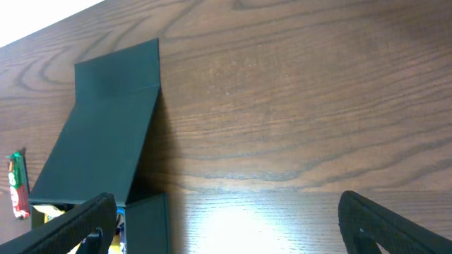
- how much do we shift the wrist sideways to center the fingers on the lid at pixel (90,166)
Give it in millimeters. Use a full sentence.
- The arm's lateral step to align the jaws with the lid at pixel (90,166) is 196 mm to the left.
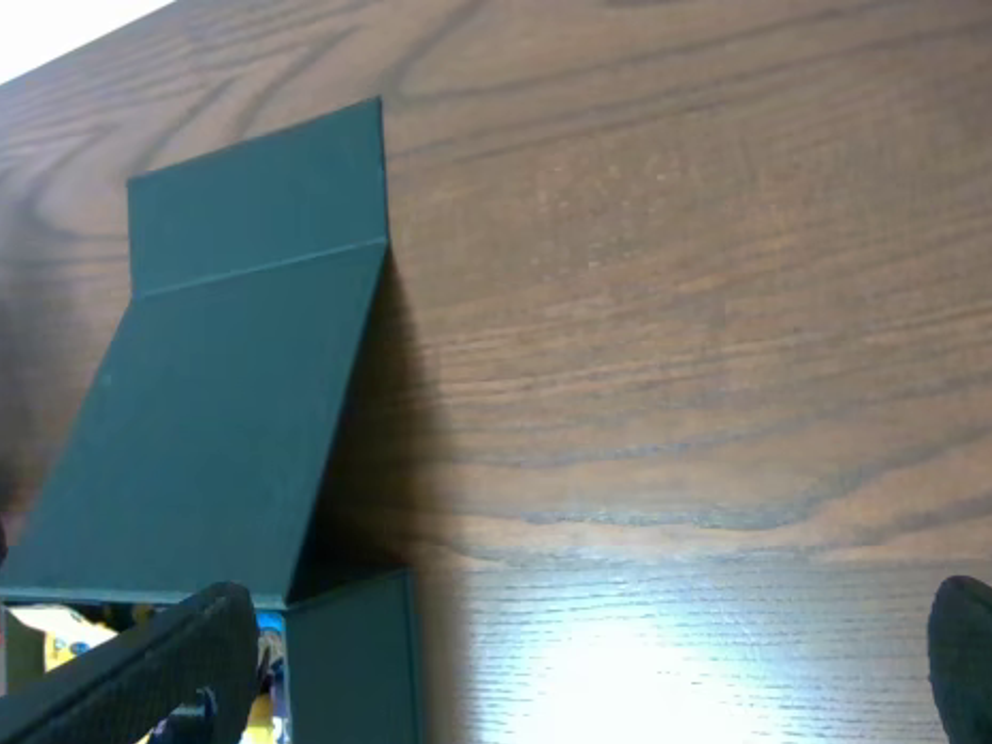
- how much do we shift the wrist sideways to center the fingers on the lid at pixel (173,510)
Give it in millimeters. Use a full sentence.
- The arm's lateral step to align the jaws with the lid at pixel (173,510) is 194 mm to the left.
